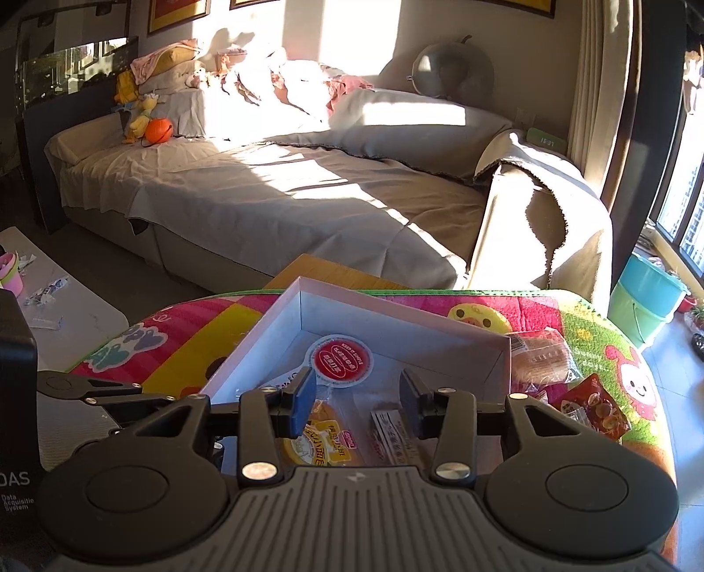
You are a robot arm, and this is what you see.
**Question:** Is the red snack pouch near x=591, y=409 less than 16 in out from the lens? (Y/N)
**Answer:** Y

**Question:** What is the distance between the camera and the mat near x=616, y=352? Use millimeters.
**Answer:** About 336 mm from the camera.

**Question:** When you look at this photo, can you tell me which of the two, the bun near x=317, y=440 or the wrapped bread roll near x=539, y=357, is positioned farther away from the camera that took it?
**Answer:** I'd go with the wrapped bread roll.

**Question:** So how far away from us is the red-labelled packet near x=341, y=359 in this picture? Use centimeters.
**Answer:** Maybe 29.1 cm.

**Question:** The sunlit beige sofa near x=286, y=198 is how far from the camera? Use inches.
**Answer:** Estimated at 32.1 in.

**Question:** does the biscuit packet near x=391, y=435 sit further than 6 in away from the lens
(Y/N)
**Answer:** Y

